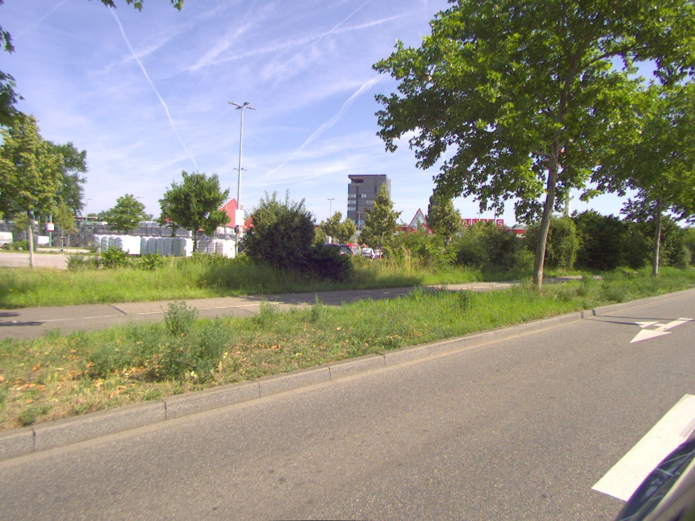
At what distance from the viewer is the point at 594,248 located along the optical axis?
38.2 m

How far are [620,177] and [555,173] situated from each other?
903 cm

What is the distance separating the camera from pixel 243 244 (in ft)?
56.3

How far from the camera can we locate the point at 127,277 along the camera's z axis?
41.9 feet

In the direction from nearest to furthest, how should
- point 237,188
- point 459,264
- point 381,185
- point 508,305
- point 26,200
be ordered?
point 508,305, point 26,200, point 459,264, point 381,185, point 237,188

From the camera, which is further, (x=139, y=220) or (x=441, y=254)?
(x=139, y=220)

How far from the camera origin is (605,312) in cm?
1200

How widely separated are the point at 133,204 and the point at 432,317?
2255 inches

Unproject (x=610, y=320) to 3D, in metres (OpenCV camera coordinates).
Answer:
(6.10, 1.33, 10.45)

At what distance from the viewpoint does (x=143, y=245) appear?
38.2m

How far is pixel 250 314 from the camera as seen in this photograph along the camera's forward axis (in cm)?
887

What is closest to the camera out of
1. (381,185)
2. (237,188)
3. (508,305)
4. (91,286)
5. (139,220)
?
(508,305)

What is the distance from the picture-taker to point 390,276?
735 inches

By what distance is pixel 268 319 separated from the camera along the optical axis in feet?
26.5

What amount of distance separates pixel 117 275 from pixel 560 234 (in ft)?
94.3

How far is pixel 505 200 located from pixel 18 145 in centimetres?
1920

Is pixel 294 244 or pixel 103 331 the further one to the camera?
pixel 294 244

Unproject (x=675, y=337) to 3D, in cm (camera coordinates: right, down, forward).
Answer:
(600, 136, 833)

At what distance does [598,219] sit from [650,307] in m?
28.3

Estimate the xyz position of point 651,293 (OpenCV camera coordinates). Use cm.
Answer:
(1070, 110, 1592)

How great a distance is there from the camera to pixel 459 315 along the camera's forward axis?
27.9 ft

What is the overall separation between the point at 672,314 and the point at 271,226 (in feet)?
41.5

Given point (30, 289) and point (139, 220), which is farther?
point (139, 220)
